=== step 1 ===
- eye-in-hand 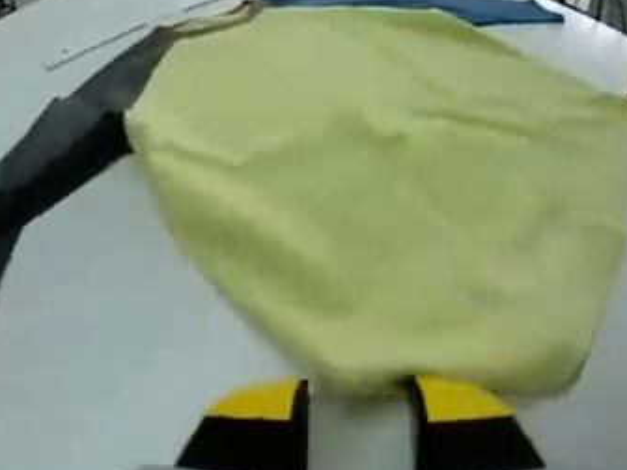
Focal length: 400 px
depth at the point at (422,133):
224 mm
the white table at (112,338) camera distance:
143 mm
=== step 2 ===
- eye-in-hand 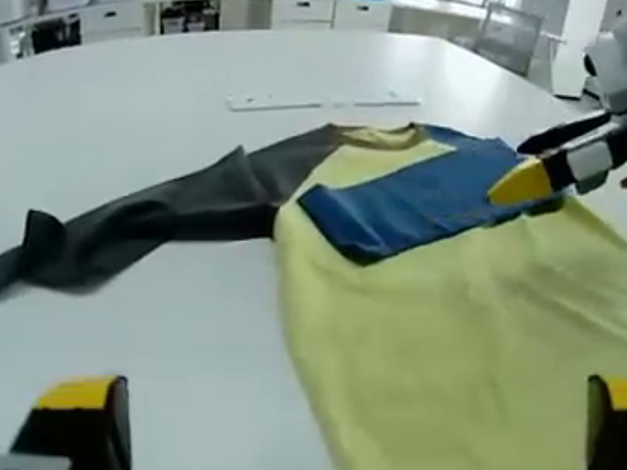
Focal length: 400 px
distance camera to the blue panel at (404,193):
356 mm
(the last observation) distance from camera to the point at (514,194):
283 mm
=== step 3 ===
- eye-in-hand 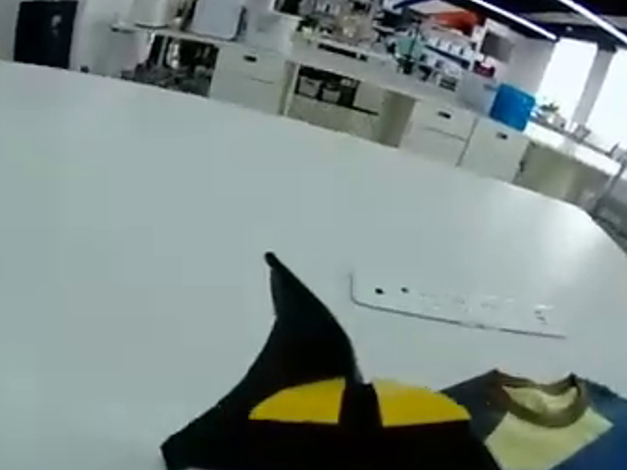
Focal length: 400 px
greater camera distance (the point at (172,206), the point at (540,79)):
The point at (540,79)
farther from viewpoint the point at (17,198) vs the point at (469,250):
The point at (469,250)
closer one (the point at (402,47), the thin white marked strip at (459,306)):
The thin white marked strip at (459,306)
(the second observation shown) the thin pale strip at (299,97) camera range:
569 mm
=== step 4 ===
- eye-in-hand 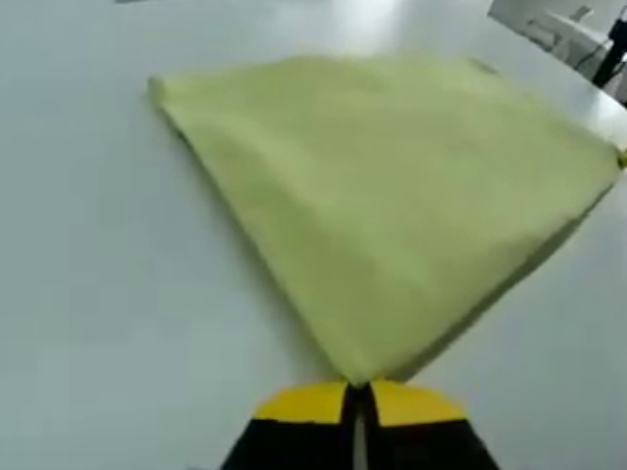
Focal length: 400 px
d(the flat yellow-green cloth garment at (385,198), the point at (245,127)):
87 mm
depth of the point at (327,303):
143 mm
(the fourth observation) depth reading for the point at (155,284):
144 mm
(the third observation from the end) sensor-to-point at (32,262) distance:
249 mm
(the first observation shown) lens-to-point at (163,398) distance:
128 mm
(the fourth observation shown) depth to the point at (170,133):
210 mm
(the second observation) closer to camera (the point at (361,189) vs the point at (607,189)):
The point at (361,189)
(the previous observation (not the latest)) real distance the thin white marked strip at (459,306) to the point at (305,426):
389 mm
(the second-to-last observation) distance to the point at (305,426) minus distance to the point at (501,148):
-2123 mm
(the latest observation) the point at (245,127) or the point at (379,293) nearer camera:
The point at (379,293)
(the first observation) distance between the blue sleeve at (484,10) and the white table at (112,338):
527 mm
